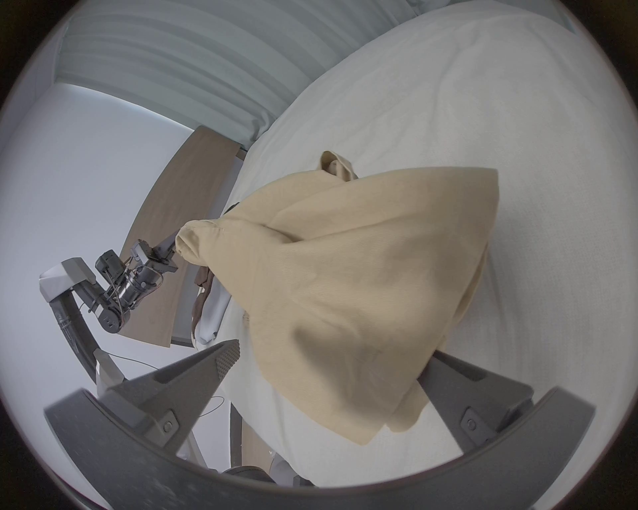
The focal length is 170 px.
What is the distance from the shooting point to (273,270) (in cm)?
11.8

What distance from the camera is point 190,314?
803mm

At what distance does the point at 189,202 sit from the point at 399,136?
1170mm

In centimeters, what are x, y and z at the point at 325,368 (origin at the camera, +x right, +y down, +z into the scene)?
(0.4, 7.1, 9.6)

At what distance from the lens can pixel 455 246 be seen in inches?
2.76

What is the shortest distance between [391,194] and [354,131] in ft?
0.771

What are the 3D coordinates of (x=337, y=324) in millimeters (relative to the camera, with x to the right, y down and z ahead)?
(11, 41, 98)

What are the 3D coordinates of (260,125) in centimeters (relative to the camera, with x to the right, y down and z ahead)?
(-43.1, -96.9, 106.3)

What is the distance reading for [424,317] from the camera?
73 mm

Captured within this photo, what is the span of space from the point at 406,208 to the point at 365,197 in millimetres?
26

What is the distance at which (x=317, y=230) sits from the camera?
127 mm

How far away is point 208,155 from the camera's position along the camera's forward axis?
101.6 cm

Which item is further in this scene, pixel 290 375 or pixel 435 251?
pixel 290 375

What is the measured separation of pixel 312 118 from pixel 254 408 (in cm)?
70.9

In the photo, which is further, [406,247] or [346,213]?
[346,213]

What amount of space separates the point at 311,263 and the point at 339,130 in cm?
31.4

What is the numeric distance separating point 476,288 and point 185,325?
114.8 cm

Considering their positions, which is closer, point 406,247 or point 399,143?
point 406,247

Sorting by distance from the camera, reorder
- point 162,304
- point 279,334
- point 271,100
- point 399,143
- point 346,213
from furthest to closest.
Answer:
point 271,100, point 162,304, point 399,143, point 279,334, point 346,213

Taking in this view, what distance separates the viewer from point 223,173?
3.563 feet

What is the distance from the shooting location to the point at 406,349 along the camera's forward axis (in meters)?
0.075

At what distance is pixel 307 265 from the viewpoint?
0.340 ft

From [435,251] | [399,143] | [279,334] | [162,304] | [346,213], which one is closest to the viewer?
[435,251]
